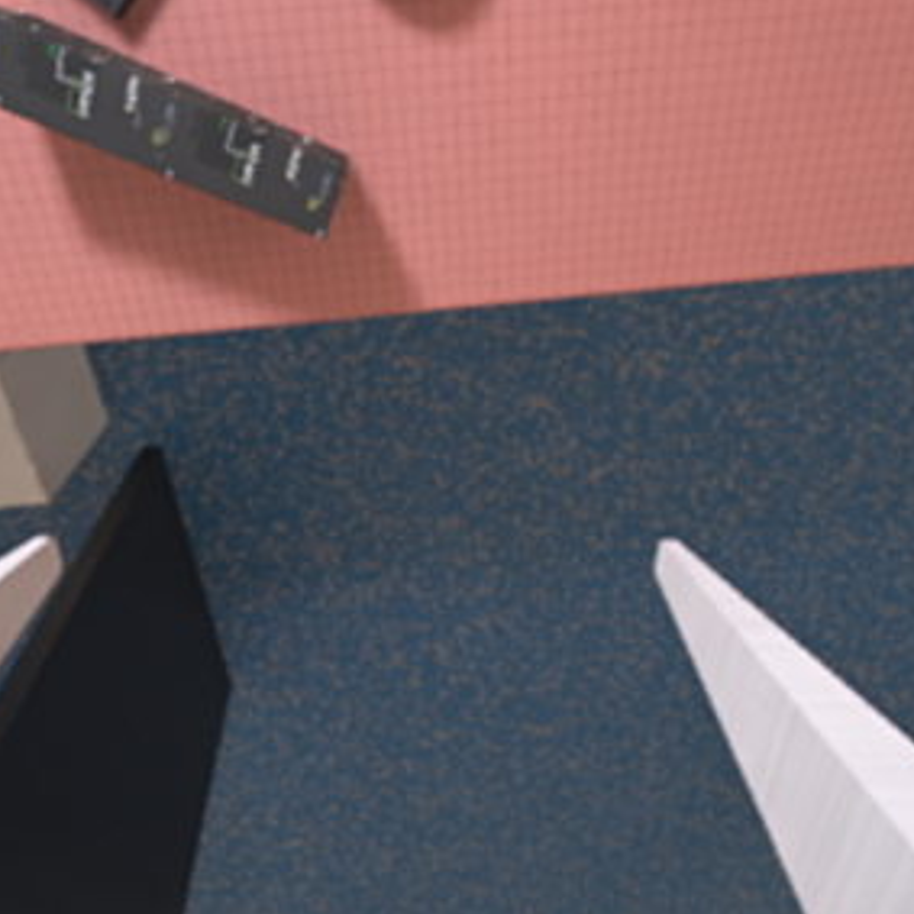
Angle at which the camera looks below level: 61°
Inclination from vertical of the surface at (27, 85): 90°
